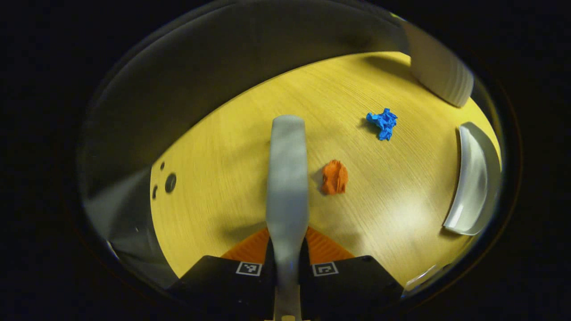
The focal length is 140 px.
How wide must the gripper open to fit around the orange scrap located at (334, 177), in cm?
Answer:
2.8
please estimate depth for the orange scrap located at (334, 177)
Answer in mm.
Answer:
146
